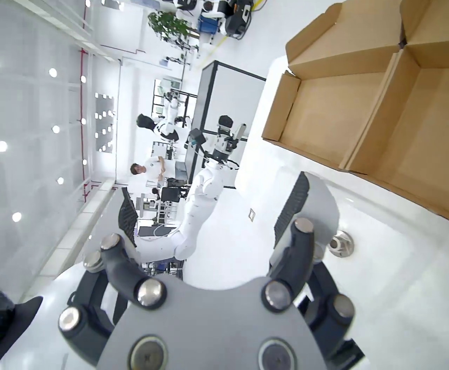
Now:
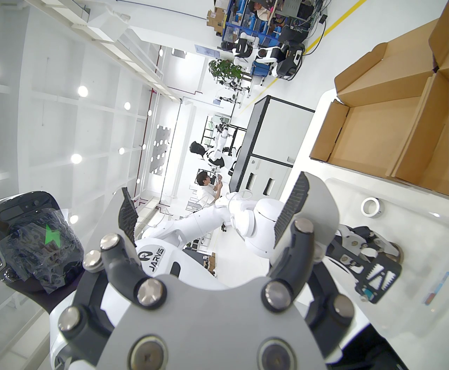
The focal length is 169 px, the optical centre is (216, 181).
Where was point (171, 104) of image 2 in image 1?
[109, 66]
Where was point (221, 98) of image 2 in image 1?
[167, 59]
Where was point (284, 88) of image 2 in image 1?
[234, 48]
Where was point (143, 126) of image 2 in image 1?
[78, 96]
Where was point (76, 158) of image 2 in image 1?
[2, 145]
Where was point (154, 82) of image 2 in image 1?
[83, 41]
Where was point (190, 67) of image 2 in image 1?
[127, 20]
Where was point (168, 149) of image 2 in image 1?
[114, 122]
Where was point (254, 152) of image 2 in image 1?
[205, 128]
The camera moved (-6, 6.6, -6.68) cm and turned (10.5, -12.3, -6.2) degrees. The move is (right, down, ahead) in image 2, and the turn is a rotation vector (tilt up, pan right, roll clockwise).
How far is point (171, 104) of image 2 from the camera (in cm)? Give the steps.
In image 1: (109, 66)
Lens distortion: too large to triangulate
Depth by eye ≈ 610.8 cm
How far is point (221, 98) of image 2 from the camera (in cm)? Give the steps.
In image 1: (167, 59)
Lens distortion: too large to triangulate
Depth by eye ≈ 567.6 cm
